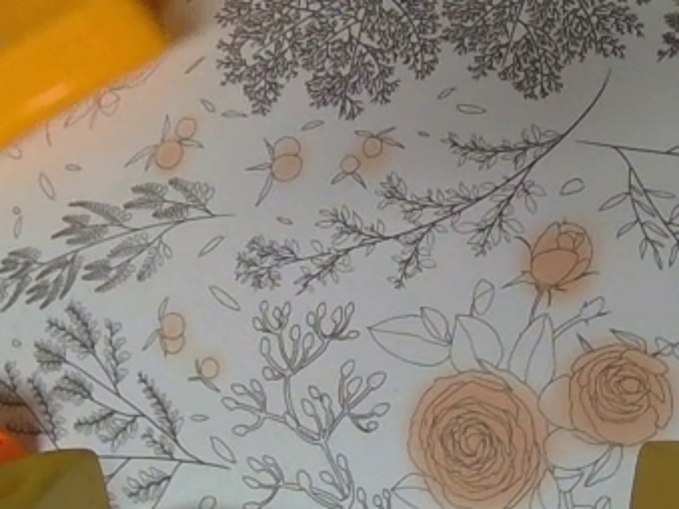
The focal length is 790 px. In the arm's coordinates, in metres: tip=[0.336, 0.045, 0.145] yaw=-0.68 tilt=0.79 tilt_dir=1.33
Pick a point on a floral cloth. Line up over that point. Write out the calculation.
Floral cloth: pixel (557, 143)
Where the gripper would land: (556, 429)
Offset right in the image ≈ 0.008 m
Offset up in the image ≈ 0.080 m
Image right, in the arm's axes = (cos(yaw), sin(yaw)) = (cos(-0.68), sin(-0.68)) = (0.778, -0.629)
Image up, in the arm's axes = (-sin(yaw), cos(yaw)) = (0.629, 0.778)
Move = offset right × image right + offset up × image up = 0.008 × (0.778, -0.629) + 0.080 × (0.629, 0.778) = (0.057, 0.057) m
Target = tip + move = (0.336, 0.045) + (0.057, 0.057) = (0.393, 0.102) m
Length of the move = √(0.057² + 0.057²) = 0.081 m
Lined up before the move (within 0.02 m)? 0.081 ≥ 0.02, so no
